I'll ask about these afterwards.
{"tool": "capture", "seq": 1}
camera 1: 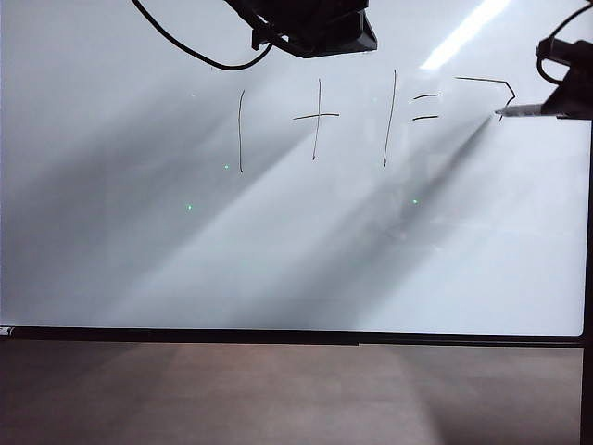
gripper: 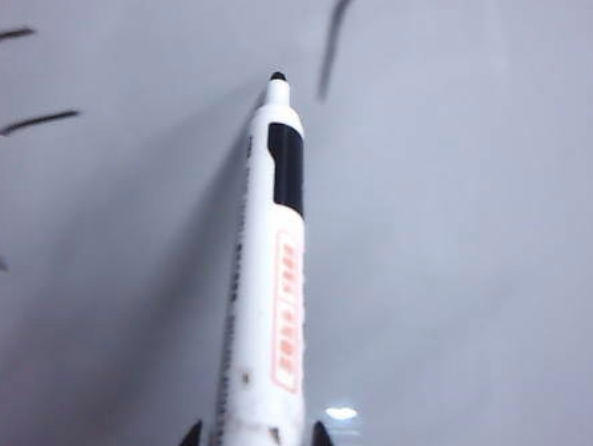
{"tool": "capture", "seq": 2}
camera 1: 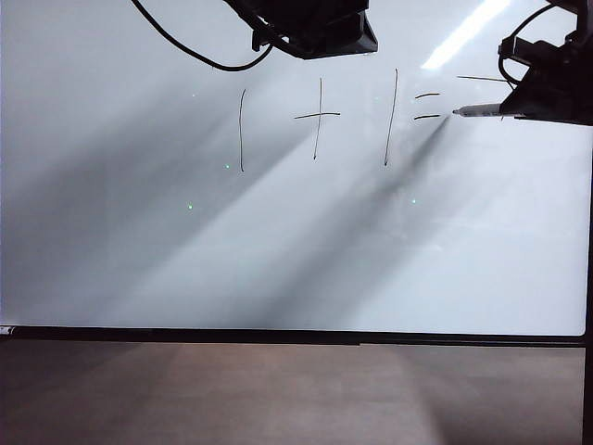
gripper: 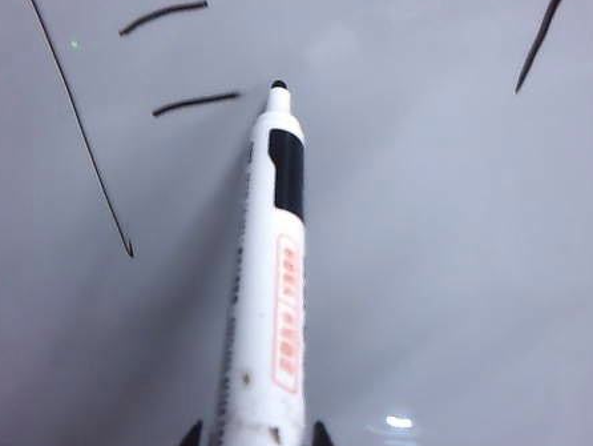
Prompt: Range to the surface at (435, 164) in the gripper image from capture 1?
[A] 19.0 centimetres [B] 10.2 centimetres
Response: A

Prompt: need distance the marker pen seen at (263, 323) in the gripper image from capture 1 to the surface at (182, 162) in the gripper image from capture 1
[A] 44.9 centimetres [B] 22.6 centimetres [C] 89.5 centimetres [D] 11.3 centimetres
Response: D

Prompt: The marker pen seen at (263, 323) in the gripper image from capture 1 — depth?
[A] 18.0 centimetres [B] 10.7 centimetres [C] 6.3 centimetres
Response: B

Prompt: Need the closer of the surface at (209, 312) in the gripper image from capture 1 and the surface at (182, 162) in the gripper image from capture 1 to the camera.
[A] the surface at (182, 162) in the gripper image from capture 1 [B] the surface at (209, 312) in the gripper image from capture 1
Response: A

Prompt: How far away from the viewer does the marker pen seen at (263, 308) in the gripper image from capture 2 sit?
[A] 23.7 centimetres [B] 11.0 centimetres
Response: B

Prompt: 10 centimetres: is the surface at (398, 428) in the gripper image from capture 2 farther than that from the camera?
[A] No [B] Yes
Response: B

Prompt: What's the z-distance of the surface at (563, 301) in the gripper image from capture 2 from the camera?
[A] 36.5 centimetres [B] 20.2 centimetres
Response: B

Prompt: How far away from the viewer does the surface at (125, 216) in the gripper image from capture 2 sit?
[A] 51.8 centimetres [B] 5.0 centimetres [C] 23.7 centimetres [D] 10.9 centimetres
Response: C

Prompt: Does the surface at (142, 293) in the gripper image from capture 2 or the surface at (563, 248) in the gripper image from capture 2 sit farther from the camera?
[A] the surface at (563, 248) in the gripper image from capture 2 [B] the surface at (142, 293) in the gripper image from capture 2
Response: B

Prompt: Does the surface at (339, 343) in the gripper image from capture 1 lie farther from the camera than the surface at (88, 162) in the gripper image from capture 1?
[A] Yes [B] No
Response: A

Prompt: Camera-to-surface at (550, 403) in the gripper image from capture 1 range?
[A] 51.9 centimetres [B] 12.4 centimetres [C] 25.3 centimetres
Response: C

